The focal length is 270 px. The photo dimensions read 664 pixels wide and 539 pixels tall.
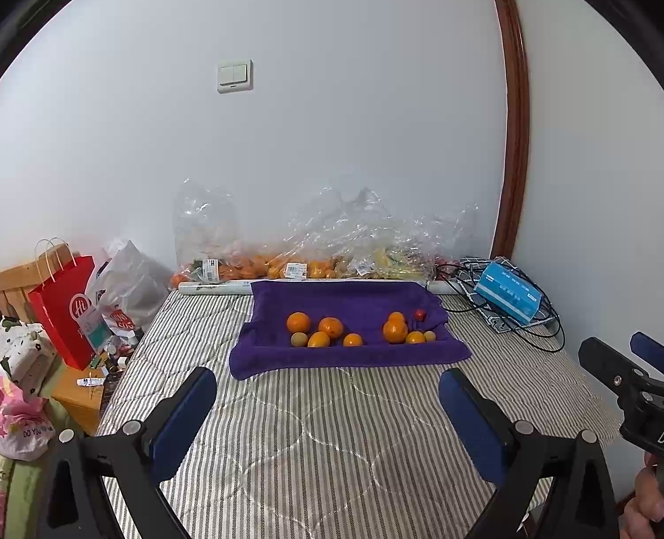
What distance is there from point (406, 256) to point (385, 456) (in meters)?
0.456

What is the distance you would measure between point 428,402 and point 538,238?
613mm

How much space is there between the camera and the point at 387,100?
23.01 inches

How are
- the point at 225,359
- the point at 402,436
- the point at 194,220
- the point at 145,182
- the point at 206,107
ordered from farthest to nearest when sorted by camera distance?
the point at 145,182 → the point at 206,107 → the point at 194,220 → the point at 225,359 → the point at 402,436

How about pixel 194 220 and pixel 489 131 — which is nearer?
pixel 194 220

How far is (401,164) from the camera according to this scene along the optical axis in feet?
2.174

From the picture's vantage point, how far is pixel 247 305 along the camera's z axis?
553 millimetres

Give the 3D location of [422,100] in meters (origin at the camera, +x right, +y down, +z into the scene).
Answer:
(0.237, -0.452, 0.589)

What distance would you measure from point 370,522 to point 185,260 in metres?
0.579

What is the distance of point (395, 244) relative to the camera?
65.3 centimetres

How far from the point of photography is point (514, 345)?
17.34 inches

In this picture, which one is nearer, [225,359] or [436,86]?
[225,359]

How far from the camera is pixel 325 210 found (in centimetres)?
63.8

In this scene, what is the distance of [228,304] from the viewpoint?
55.5 cm

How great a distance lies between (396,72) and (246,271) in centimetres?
64.1

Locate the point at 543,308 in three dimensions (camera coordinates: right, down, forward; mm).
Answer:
(549, 86, 542)

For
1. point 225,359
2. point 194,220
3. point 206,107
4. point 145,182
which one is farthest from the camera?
point 145,182

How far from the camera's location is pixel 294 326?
45.5 cm

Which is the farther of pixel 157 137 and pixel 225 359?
pixel 157 137

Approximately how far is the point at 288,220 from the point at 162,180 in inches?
14.52

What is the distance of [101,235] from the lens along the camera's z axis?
0.618m

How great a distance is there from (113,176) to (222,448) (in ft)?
2.484

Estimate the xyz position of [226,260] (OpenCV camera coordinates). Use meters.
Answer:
(-0.256, -0.026, 0.624)
